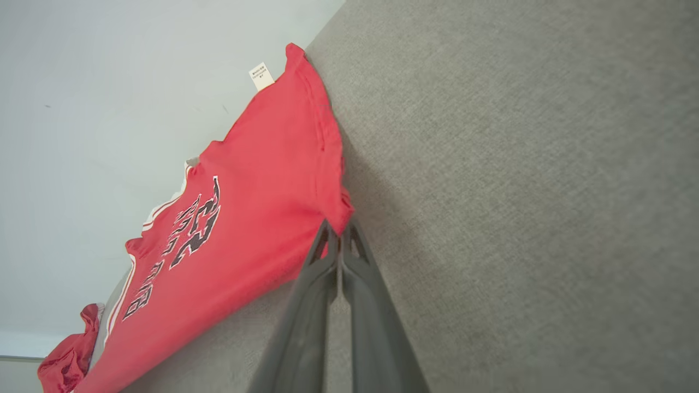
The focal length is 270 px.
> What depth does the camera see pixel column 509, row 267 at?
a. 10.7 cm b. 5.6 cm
a
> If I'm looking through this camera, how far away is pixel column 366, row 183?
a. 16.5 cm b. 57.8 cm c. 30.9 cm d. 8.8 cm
a
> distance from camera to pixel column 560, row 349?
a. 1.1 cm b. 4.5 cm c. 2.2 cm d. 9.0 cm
d
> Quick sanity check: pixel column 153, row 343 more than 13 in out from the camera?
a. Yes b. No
b
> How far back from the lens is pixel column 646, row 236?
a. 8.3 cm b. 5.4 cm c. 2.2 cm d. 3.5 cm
a
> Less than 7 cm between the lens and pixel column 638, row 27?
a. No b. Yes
a
